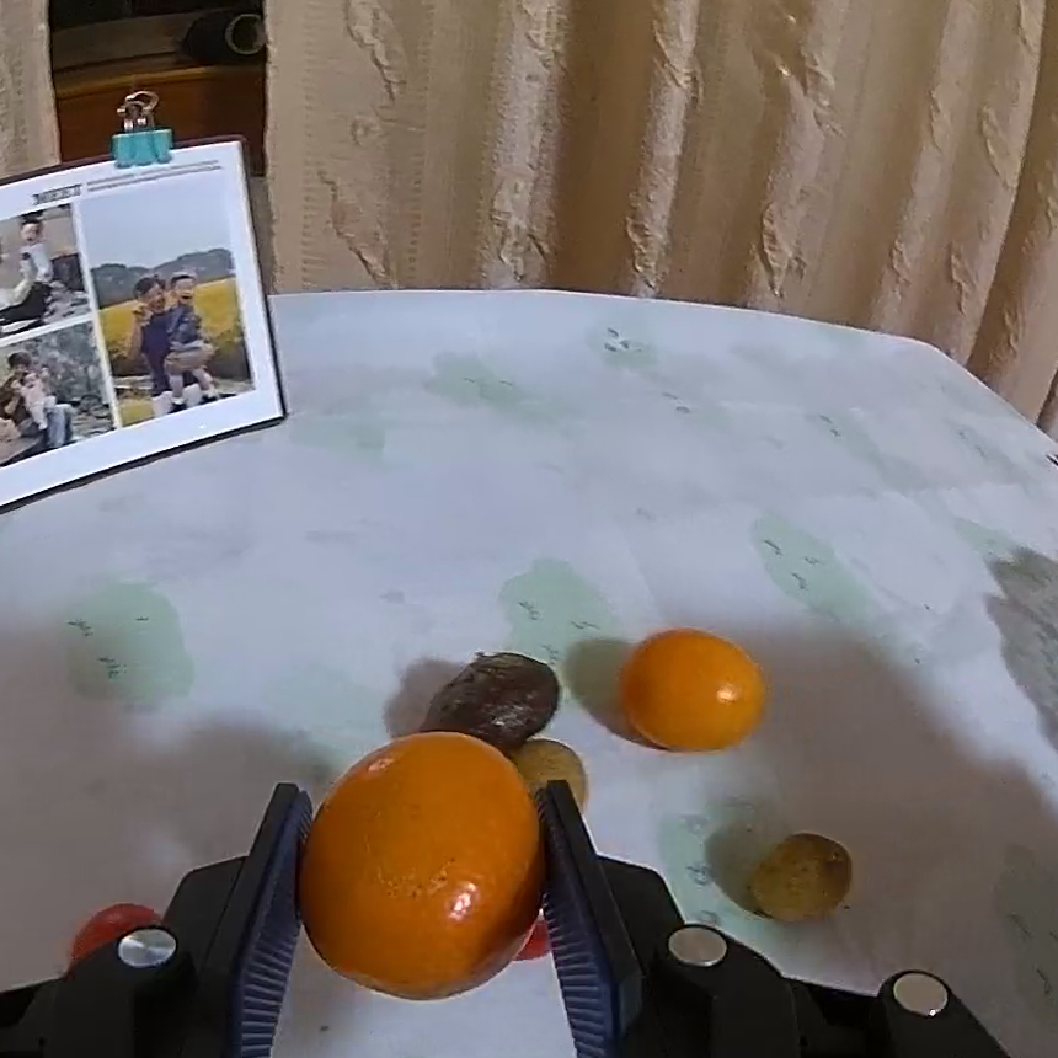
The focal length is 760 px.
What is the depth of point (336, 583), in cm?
27.3
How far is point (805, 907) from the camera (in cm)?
17.0
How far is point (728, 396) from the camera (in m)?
0.409
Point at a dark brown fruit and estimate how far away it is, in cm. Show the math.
Pixel: (501, 700)
Edges: (446, 685), (554, 713)
Apparent span = sqrt((554 - 446)^2 + (713 - 685)^2) = 112 px
Physical span ≈ 3.0 cm
Distance = focal length * physical span / apparent span = 760 * 3.0 / 112 = 20.4 cm
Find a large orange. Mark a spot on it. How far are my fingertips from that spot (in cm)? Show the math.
Where the fingertips would meet: pixel (419, 807), depth ≈ 13.1 cm
Large orange: pixel (418, 866), depth ≈ 9.4 cm
Forward = object depth - fingertip depth = 9.4 - 13.1 = -3.7 cm
Right of the fingertips ≈ 0.0 cm
Down from the fingertips ≈ -0.2 cm
Total distance = sqrt(forward^2 + right^2 + down^2) = sqrt((-3.7)^2 + 0.0^2 + (-0.2)^2) = 3.7 cm
